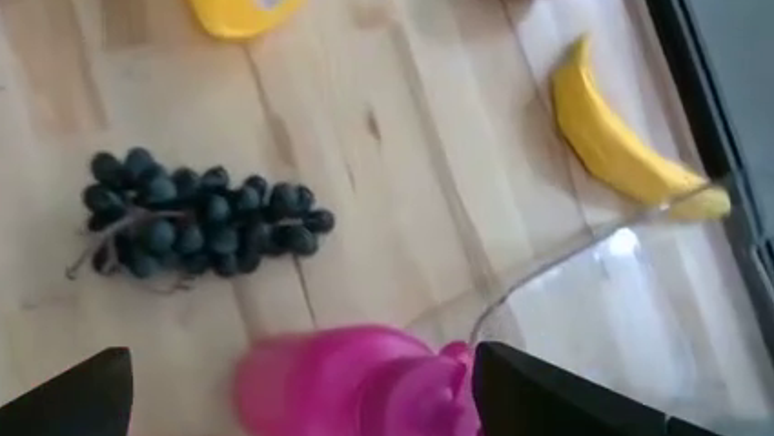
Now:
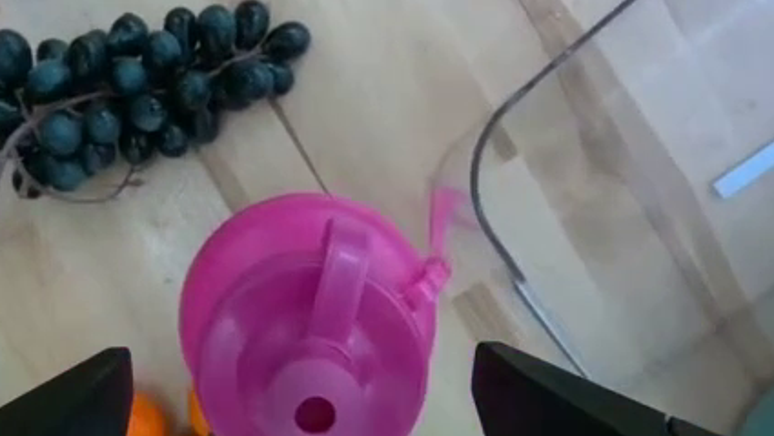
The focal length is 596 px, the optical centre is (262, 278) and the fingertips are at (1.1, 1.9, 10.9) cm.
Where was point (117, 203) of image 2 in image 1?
[162, 298]
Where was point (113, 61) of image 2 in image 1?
[209, 195]
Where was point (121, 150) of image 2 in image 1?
[183, 260]
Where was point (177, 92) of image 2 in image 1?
[248, 232]
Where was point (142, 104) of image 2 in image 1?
[221, 234]
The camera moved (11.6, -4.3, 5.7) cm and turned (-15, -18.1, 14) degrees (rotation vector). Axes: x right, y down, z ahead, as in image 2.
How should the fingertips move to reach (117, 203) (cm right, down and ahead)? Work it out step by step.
In image 1: (162, 298)
Lens distortion: small
Without the rotation = (162, 298) rotated by (15, 18.1, -14) degrees = (339, 141)
Parallax in x = 339 − 117 = 222 px
Pixels from centre = 339 − 262 = 77 px
Depth = (focal length × move right − pixels from centre × move ahead) ÷ parallax = (596 × 11.6 − 77 × 5.7) ÷ 222 = (6913.6 − 438.9) ÷ 222 = 6474.7 ÷ 222 = 29.2 cm
Right of the camera = (x − centre x) × depth ÷ focal length = (117 − 262) × 29.2 ÷ 596 = -7.1 cm
Down from the camera = (y − centre y) × depth ÷ focal length = (203 − 278) × 29.2 ÷ 596 = -3.7 cm
From the fingertips = (right, down, depth) − fingertips = (-7.1, -3.7, 29.2) − (1.1, 1.9, 10.9) = (-8.2, -5.6, 18.3) cm
If I closed now, would that point be between the fingertips? no
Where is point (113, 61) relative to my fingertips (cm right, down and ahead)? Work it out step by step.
In image 1: (209, 195)
Lens distortion: small
Without the rotation = (209, 195) rotated by (15, 18.1, -14) degrees = (361, 16)
Parallax in x = 361 − 113 = 248 px
Pixels from centre = 361 − 262 = 99 px
Depth = (focal length × move right − pixels from centre × move ahead) ÷ parallax = (596 × 11.6 − 99 × 5.7) ÷ 248 = (6913.6 − 564.3) ÷ 248 = 6349.3 ÷ 248 = 25.6 cm
Right of the camera = (x − centre x) × depth ÷ focal length = (113 − 262) × 25.6 ÷ 596 = -6.4 cm
Down from the camera = (y − centre y) × depth ÷ focal length = (61 − 278) × 25.6 ÷ 596 = -9.3 cm
From the fingertips = (right, down, depth) − fingertips = (-6.4, -9.3, 25.6) − (1.1, 1.9, 10.9) = (-7.5, -11.2, 14.7) cm
If I closed now, would that point be between the fingertips? no
